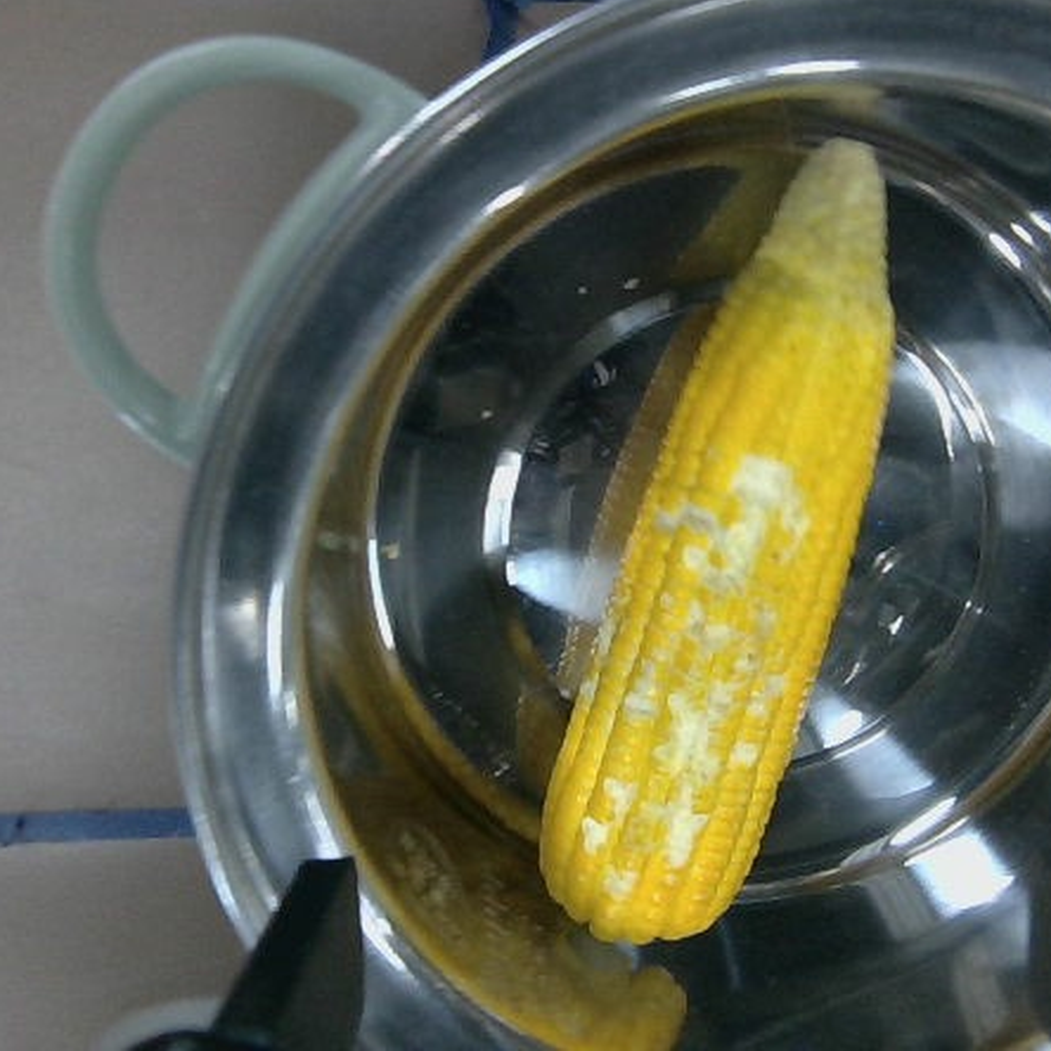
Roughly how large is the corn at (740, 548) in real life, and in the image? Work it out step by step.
True span ≈ 17.8 cm
Endpoints: (613, 939), (870, 154)
Span in pixels = √((870 - 613)² + (939 - 154)²) = 826 px
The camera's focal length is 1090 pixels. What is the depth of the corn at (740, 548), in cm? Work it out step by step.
Distance = focal length × true span / span in pixels = 1090 × 17.8 / 826 = 23.5 cm
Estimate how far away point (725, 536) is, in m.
0.226
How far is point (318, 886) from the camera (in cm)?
13.5
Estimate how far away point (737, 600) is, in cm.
22.8
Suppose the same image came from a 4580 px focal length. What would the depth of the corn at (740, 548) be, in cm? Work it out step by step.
Distance = focal length × true span / span in pixels = 4580 × 17.8 / 826 = 98.7 cm
